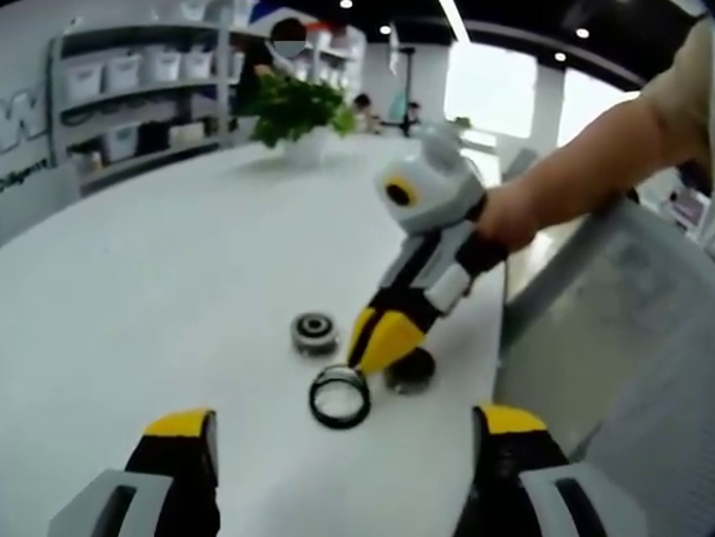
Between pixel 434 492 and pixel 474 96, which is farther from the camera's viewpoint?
pixel 474 96

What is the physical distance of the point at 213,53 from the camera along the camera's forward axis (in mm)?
1783

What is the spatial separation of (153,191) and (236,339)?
2.193ft

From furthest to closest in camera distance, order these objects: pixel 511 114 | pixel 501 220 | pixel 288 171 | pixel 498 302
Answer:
pixel 511 114 > pixel 288 171 > pixel 498 302 > pixel 501 220

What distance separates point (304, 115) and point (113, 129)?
5.761ft

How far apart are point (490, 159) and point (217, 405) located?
1.70 metres

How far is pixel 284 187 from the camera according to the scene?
25.68 inches

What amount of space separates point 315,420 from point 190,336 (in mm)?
148

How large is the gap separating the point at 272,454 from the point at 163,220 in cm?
50.5

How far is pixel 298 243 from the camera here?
0.41 meters

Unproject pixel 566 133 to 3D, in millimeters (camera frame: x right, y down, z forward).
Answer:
(3642, -2338, 3636)

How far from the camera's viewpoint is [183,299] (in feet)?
0.94

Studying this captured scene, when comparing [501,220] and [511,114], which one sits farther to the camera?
[511,114]

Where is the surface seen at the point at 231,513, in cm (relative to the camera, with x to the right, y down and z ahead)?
(-7.5, 15.1, 11.8)

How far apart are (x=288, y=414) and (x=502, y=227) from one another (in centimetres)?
22.8

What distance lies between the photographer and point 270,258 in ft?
1.22

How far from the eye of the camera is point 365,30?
3.87m

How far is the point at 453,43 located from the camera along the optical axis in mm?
3770

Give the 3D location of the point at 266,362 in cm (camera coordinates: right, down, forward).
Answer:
(-7.7, 8.0, 22.9)

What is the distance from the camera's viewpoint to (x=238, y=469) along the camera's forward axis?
0.481 ft

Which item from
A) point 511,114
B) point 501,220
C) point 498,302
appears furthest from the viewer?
point 511,114

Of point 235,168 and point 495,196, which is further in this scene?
point 235,168

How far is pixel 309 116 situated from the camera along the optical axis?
0.74m
